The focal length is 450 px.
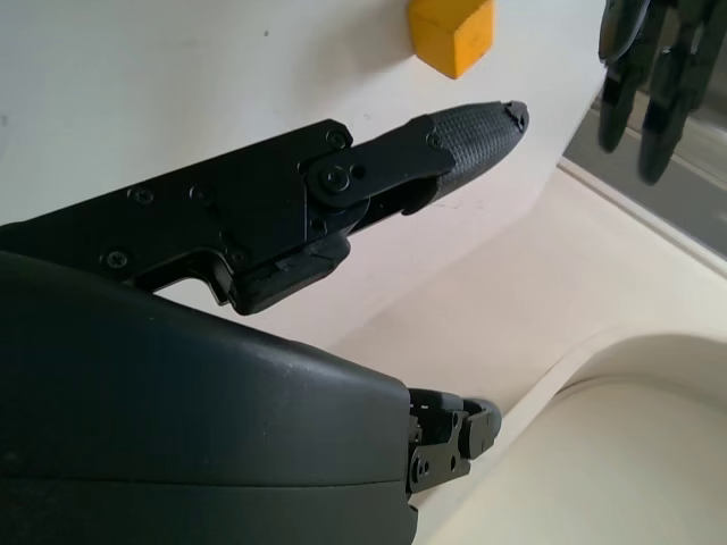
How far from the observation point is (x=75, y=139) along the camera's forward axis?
0.236 m

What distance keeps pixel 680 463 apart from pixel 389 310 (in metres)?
0.681

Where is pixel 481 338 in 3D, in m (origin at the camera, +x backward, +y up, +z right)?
(-1.018, -0.149, 0.246)

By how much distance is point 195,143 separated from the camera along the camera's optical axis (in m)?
0.288

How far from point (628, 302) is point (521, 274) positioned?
0.291 metres

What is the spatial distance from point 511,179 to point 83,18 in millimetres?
652

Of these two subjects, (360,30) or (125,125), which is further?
(360,30)

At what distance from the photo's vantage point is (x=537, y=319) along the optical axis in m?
1.078

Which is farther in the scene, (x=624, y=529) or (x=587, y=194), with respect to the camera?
(x=587, y=194)

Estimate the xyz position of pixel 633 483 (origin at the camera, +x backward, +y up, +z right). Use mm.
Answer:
(-851, -403, 501)

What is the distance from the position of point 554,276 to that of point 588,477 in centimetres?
49.7

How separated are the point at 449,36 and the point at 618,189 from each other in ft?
4.638

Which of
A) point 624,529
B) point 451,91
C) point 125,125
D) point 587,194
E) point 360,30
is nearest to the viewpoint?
point 125,125

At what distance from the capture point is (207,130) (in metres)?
0.287

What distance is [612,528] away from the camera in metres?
0.791

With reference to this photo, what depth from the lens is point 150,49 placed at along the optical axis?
0.231 m

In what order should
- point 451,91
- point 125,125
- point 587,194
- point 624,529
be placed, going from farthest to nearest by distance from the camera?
point 587,194
point 624,529
point 451,91
point 125,125

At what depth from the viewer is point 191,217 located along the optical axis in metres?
0.079

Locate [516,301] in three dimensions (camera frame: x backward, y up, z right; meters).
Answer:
(-1.094, -0.068, 0.351)

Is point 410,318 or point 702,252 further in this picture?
point 702,252

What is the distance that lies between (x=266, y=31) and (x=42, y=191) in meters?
0.157

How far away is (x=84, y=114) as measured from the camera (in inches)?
9.07

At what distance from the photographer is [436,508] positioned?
676 mm
